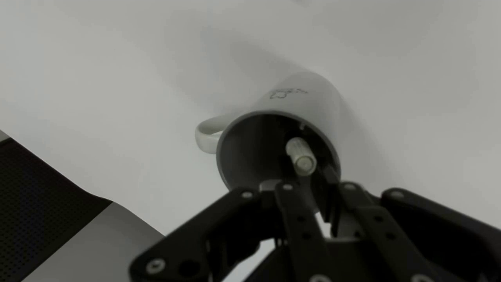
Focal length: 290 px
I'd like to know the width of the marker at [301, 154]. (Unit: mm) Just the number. 14
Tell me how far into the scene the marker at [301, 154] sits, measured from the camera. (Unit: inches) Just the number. 6.5
